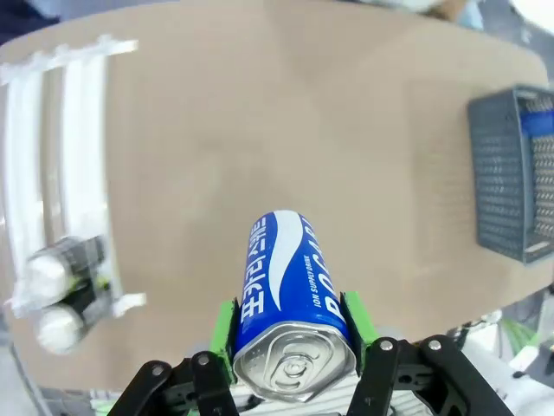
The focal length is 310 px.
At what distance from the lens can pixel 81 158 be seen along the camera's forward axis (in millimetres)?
367

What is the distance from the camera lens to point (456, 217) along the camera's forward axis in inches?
19.59

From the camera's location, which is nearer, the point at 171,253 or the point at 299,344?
the point at 299,344

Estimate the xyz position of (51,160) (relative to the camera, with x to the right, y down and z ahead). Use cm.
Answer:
(-33.3, -9.1, 35.8)

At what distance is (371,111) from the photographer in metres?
0.444

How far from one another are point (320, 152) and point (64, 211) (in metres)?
0.380

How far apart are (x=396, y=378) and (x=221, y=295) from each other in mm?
366

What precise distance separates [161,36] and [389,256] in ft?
1.579

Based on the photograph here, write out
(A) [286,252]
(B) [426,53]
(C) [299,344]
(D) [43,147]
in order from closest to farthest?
1. (C) [299,344]
2. (A) [286,252]
3. (D) [43,147]
4. (B) [426,53]

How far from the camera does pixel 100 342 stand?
404mm

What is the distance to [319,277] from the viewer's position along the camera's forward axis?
140 millimetres

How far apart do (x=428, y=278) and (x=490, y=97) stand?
33.2 cm

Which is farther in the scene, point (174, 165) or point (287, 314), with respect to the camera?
point (174, 165)

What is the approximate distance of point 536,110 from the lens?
445 mm

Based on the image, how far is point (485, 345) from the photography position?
0.689 m

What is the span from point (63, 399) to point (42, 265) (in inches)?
66.84

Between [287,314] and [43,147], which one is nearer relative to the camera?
[287,314]

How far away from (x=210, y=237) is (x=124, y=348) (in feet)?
0.740

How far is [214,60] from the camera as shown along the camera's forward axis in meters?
0.391

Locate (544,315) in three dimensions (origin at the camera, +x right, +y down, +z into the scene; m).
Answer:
(2.214, 0.778, 1.915)

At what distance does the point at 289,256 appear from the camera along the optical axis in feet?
0.496

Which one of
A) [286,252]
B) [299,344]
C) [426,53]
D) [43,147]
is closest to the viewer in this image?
[299,344]

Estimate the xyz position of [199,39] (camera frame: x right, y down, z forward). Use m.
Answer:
(-0.119, -0.262, 0.382)
